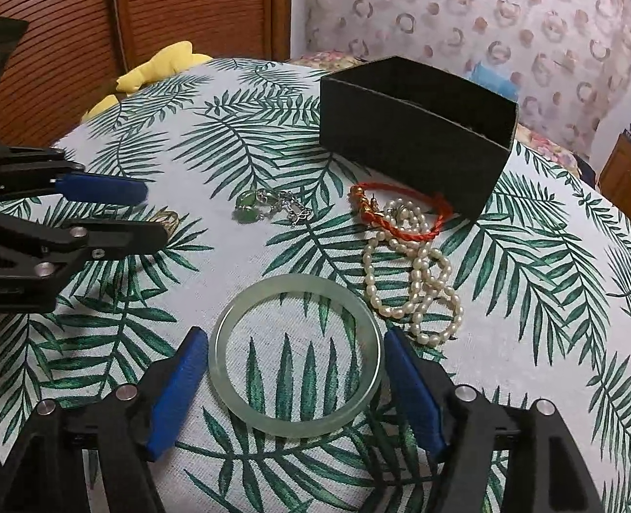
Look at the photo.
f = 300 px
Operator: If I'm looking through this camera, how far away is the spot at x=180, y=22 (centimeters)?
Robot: 71.3
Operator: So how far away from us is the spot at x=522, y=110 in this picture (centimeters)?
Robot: 144.8
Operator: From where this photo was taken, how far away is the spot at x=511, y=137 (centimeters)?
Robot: 14.7
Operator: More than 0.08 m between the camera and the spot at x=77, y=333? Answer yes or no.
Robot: Yes
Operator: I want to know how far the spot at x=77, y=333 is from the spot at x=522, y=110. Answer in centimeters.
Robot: 223.6
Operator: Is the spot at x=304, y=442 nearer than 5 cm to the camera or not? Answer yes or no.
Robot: No
